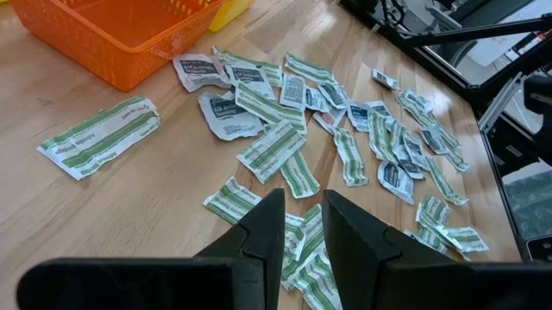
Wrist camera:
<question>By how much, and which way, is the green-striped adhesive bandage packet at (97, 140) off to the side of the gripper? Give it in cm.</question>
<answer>left by 14.2cm</answer>
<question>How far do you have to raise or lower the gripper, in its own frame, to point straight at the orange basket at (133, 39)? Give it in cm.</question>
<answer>up by 7.2cm</answer>
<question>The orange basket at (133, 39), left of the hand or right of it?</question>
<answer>left</answer>
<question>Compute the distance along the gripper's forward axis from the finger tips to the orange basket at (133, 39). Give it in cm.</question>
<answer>about 19.8cm</answer>
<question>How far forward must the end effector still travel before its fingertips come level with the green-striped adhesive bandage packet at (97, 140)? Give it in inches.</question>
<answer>about 3.8in</answer>
